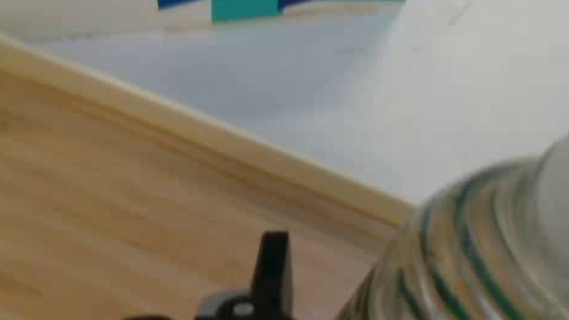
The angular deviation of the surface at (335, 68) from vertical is 90 degrees.
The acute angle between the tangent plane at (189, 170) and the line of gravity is 89 degrees.
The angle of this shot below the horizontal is 65 degrees.
